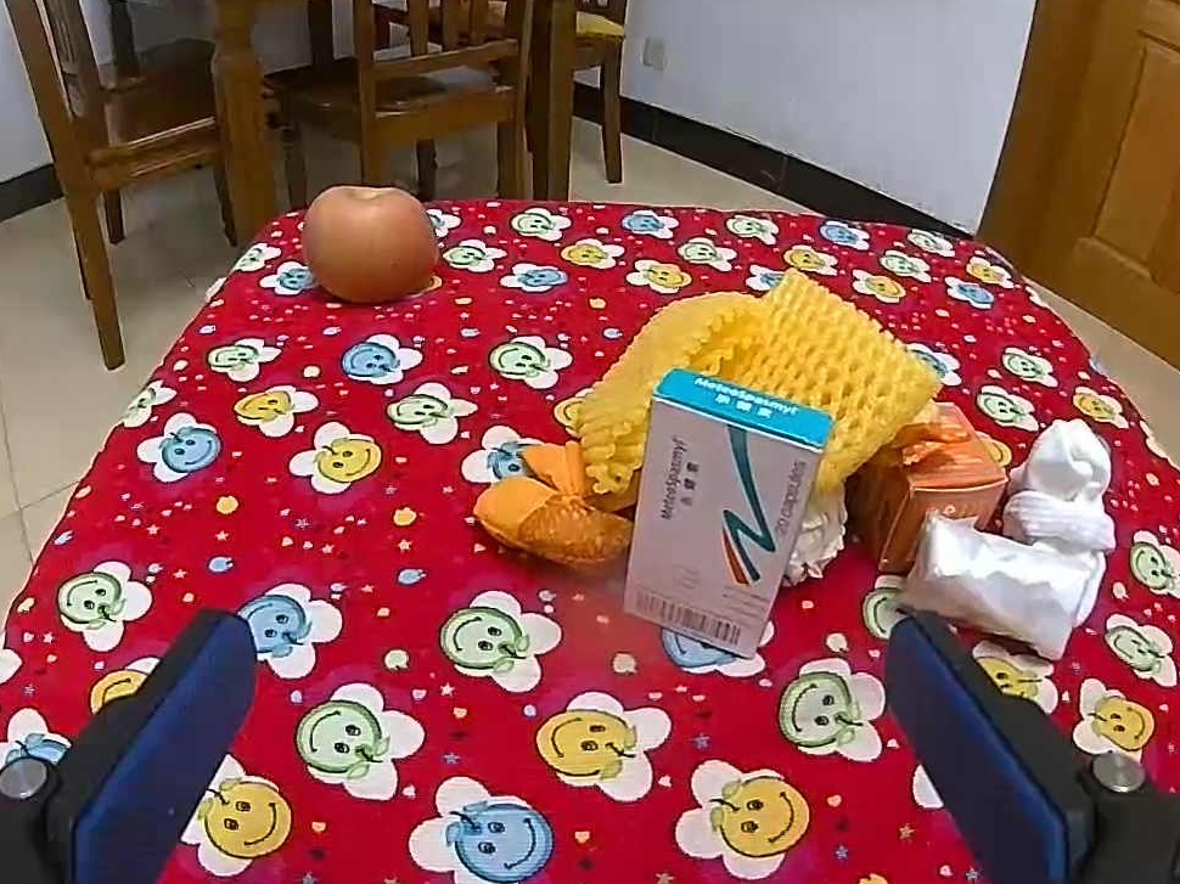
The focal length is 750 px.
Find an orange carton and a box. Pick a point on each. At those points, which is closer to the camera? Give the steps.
Orange carton: pixel (939, 466), depth ≈ 24.7 cm
Box: pixel (730, 455), depth ≈ 20.0 cm
Depths: 20.0 < 24.7
Closer to the camera: box
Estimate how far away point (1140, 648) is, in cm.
22.5
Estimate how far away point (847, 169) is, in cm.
183.4
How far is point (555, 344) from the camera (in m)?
0.38
